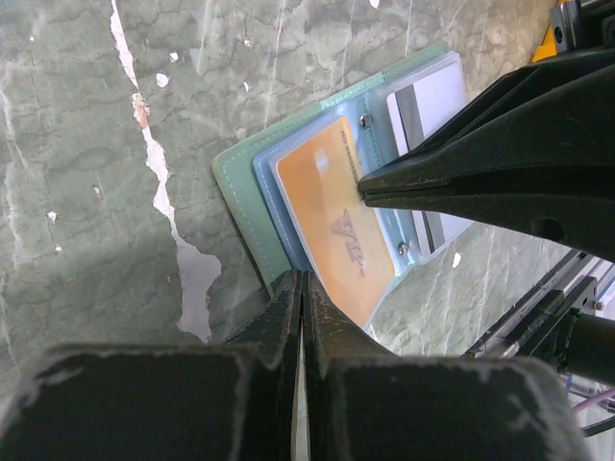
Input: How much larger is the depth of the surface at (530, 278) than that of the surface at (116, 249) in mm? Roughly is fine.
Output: 218
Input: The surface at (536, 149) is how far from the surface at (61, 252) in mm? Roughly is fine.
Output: 135
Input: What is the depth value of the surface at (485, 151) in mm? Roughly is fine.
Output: 116
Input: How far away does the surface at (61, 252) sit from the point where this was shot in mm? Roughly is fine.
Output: 106
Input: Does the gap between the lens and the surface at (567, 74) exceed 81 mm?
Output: Yep.
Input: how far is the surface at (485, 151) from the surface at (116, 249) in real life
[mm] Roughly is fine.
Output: 118
